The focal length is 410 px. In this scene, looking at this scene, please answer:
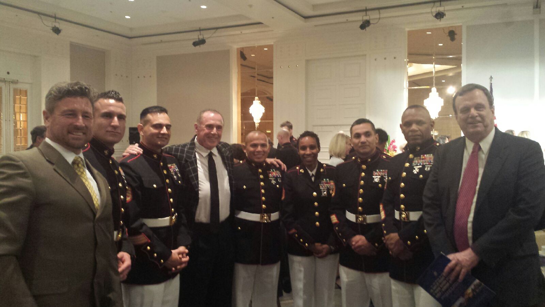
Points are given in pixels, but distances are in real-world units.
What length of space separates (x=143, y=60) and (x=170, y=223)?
10.1 metres

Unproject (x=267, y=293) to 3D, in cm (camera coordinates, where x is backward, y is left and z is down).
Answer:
(-304, 4, 104)

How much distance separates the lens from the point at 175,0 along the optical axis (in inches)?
331

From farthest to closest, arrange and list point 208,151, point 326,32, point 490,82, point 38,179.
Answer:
point 326,32 > point 490,82 > point 208,151 > point 38,179

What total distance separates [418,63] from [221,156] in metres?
7.89

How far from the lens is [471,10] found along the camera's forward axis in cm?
838

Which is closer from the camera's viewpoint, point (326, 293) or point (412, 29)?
point (326, 293)

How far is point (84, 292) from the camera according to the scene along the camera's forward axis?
1.51 metres

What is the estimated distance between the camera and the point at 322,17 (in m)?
9.06

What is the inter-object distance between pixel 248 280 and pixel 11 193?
78.3 inches

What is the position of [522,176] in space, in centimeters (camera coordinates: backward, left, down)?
(-197, -120, 11)

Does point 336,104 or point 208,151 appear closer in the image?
point 208,151

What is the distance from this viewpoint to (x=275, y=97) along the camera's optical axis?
10141mm

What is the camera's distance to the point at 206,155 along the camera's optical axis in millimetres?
3025

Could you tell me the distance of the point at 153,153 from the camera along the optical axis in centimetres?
254

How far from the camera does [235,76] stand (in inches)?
424

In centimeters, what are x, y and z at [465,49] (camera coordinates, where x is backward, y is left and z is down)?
(-856, -405, -218)

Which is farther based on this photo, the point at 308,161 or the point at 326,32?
the point at 326,32

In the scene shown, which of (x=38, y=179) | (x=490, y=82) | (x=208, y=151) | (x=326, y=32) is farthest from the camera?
(x=326, y=32)

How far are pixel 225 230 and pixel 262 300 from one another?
59cm

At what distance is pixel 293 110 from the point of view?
32.5ft

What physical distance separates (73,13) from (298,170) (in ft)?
28.1

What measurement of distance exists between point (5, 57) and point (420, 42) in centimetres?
948
